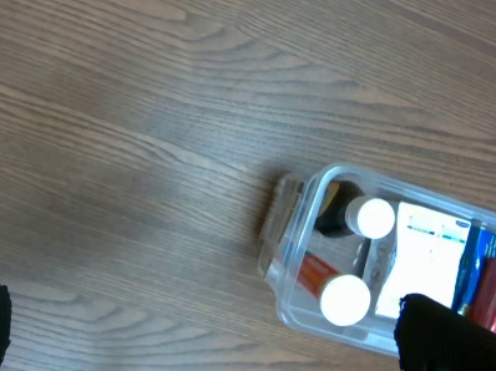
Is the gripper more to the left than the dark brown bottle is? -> Yes
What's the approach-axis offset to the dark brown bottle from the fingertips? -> ~22.4 cm
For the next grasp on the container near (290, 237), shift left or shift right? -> Right
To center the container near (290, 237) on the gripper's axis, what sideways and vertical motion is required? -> Right by 6.9 cm, then down by 11.8 cm
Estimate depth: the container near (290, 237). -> ~31.6 cm
